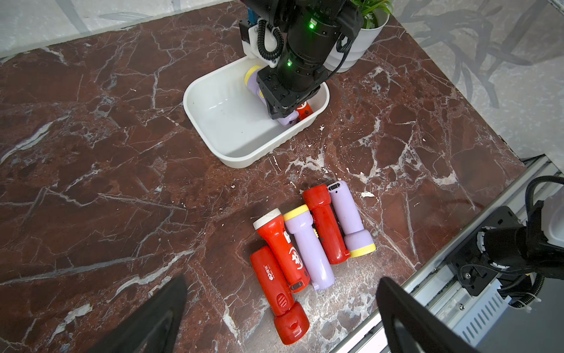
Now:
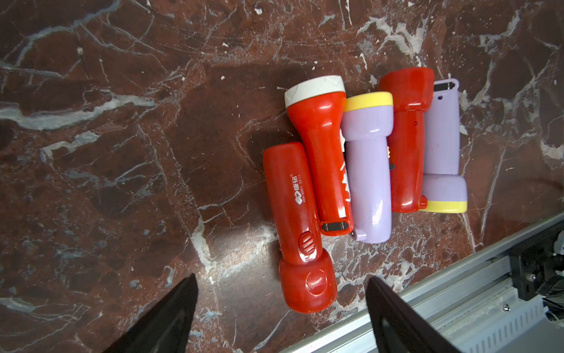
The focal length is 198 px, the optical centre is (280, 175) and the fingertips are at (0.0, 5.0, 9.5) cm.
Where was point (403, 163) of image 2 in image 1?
[327, 235]
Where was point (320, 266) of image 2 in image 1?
[293, 311]
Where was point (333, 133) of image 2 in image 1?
[280, 236]
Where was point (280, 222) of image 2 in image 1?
[266, 293]
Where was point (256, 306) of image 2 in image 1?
out of view
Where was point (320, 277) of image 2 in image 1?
[294, 318]
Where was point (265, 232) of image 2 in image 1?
[263, 302]
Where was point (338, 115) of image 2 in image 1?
[280, 227]
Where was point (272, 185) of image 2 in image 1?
[258, 273]
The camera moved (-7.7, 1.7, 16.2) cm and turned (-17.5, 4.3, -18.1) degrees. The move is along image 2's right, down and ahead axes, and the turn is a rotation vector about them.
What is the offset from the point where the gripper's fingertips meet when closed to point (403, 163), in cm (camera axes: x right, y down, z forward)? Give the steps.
Same point in image 1: (327, 235)
Lens distortion: small
Corrected for the turn = (327, 235) rotated by (17.5, -4.3, 18.1) degrees = (299, 182)
Parallax in x = 299 - 403 = -104 px
Pixels from centre = 299 - 280 = 19 px
Depth = (focal length * move right - pixels from centre * move ahead) / parallax = (198 * (-7.7) - 19 * 16.2) / (-104) = (-1524.6 - 307.8) / (-104) = -1832.4 / (-104) = 17.6 cm
Right of the camera = (x - centre x) * depth / focal length = (403 - 280) * 17.6 / 198 = 10.9 cm
Down from the camera = (y - centre y) * depth / focal length = (163 - 175) * 17.6 / 198 = -1.1 cm
Offset = (right, down, depth) - fingertips = (10.9, -1.1, 17.6) - (0.0, 5.0, 9.5) = (10.9, -6.1, 8.1) cm
Would closing now pinch that exact spot? no
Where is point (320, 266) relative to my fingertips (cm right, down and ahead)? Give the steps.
Same point in image 1: (293, 311)
Lens distortion: small
Corrected for the turn = (293, 311) rotated by (17.5, -4.3, 18.1) degrees = (249, 232)
Parallax in x = 249 - 320 = -71 px
Pixels from centre = 249 - 280 = -31 px
Depth = (focal length * move right - pixels from centre * move ahead) / parallax = (198 * (-7.7) - (-31) * 16.2) / (-71) = (-1524.6 - (-502.2)) / (-71) = -1022.4 / (-71) = 14.4 cm
Right of the camera ~ 2.9 cm
Down from the camera ~ 6.2 cm
Offset = (right, down, depth) - fingertips = (2.9, 6.2, 14.4) - (0.0, 5.0, 9.5) = (2.9, 1.2, 4.9) cm
Would closing now pinch that exact spot? no
